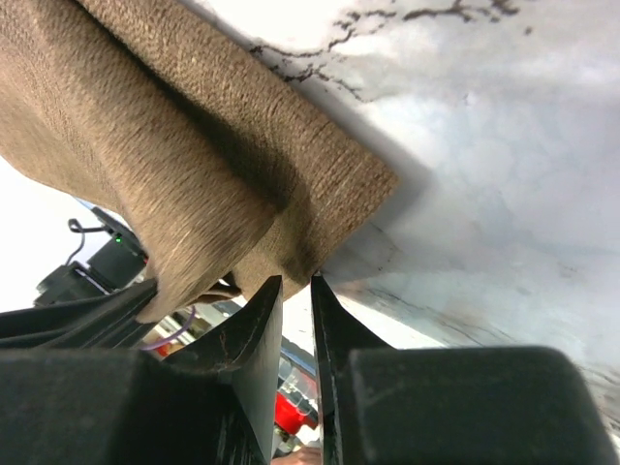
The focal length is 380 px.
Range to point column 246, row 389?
2.8 inches
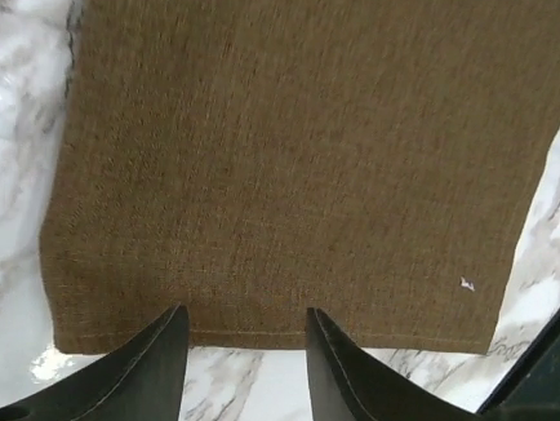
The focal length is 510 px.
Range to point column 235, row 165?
8.2 inches
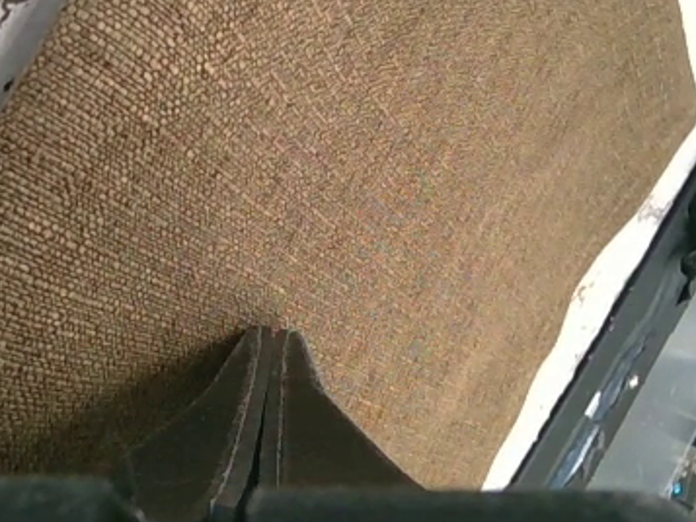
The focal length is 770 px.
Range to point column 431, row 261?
7.8 inches
